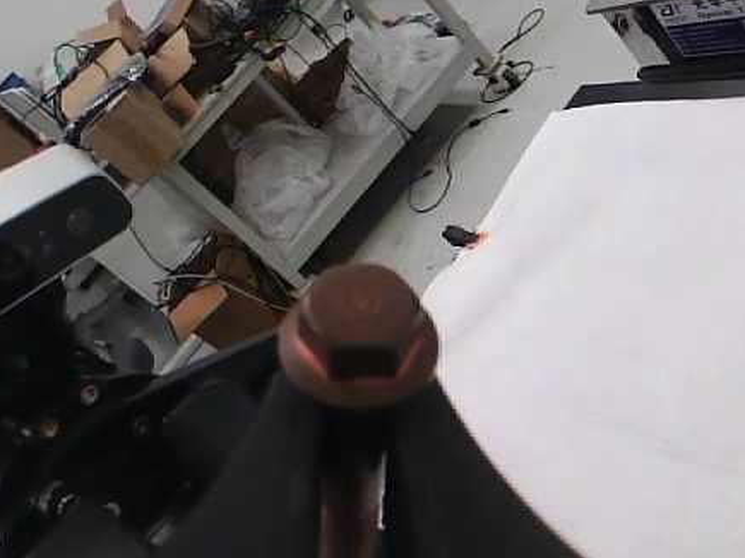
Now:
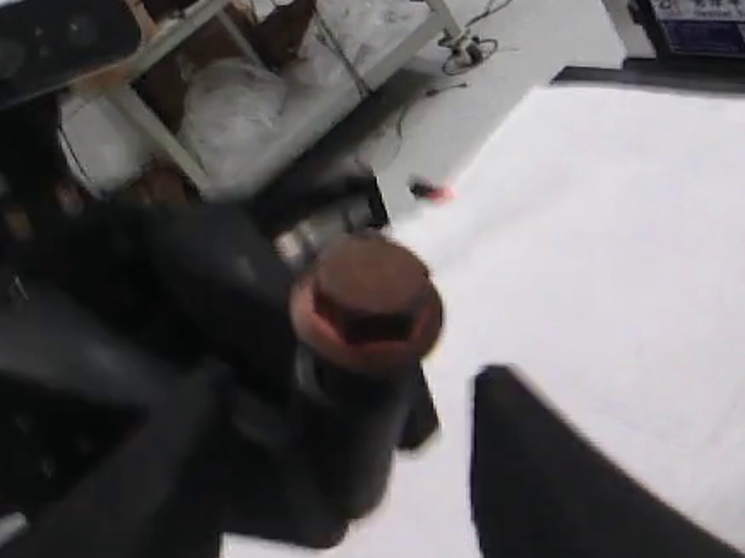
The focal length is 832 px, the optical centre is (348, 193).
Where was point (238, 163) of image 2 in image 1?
[294, 223]
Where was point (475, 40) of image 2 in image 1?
[509, 64]
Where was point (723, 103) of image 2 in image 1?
[736, 102]
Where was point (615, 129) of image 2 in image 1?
[633, 143]
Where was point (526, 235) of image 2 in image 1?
[557, 262]
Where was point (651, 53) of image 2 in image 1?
[664, 60]
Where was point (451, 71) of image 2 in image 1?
[490, 98]
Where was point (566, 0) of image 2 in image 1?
hidden
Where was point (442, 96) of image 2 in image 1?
[485, 125]
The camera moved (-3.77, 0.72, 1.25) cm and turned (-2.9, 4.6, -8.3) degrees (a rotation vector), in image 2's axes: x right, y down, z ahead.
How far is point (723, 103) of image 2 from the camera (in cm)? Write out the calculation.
In image 1: (736, 102)
Lens distortion: small
Corrected for the turn = (736, 102) rotated by (2.9, -4.6, 8.3) degrees = (671, 114)
Parallax in x = 671 - 723 = -52 px
Pixels from centre = 671 - 348 = 323 px
Depth = (focal length * move right - pixels from centre * move ahead) / parallax = (832 * (-3.77) - 323 * 1.25) / (-52) = (-3136.64 - 403.75) / (-52) = -3540.39 / (-52) = 68.1 cm
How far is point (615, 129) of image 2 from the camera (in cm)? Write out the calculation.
In image 1: (633, 143)
Lens distortion: small
Corrected for the turn = (633, 143) rotated by (2.9, -4.6, 8.3) degrees = (568, 139)
Parallax in x = 568 - 615 = -47 px
Pixels from centre = 568 - 348 = 220 px
Depth = (focal length * move right - pixels from centre * move ahead) / parallax = (832 * (-3.77) - 220 * 1.25) / (-47) = (-3136.64 - 275) / (-47) = -3411.64 / (-47) = 72.6 cm
